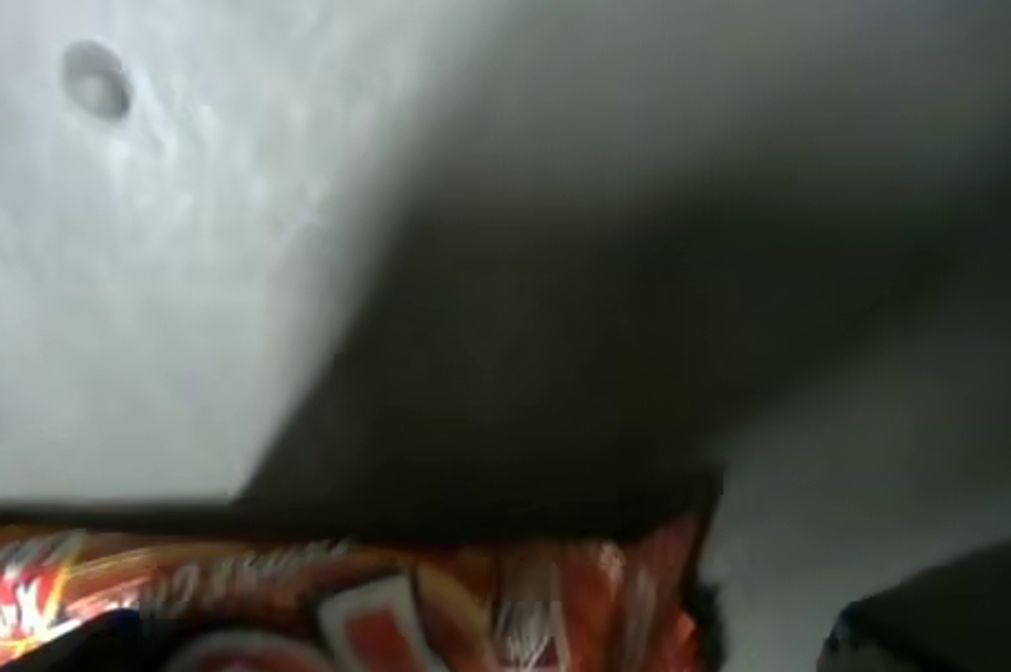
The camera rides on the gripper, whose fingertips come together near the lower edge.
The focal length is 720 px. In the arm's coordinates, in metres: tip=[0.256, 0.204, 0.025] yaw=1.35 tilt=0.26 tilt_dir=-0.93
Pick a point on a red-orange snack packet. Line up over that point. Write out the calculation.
Red-orange snack packet: pixel (324, 644)
Going straight down, the gripper lands at: (473, 653)
Error right in the picture: about -0.017 m
Error up in the picture: about 0.007 m
Picture right, in the arm's axes = (cos(yaw), sin(yaw)) = (cos(1.35), sin(1.35)) = (0.219, 0.976)
Picture up, in the arm's axes = (-sin(yaw), cos(yaw)) = (-0.976, 0.219)
Move = error right * picture right + error up * picture up = -0.017 * (0.219, 0.976) + 0.007 * (-0.976, 0.219) = (-0.011, -0.015) m
Target = tip + move = (0.256, 0.204) + (-0.011, -0.015) = (0.245, 0.189) m
Length of the move = sqrt((-0.011)^2 + (-0.015)^2) = 0.019 m
Lined up before the move (within 0.02 m)? 0.019 < 0.02, so yes
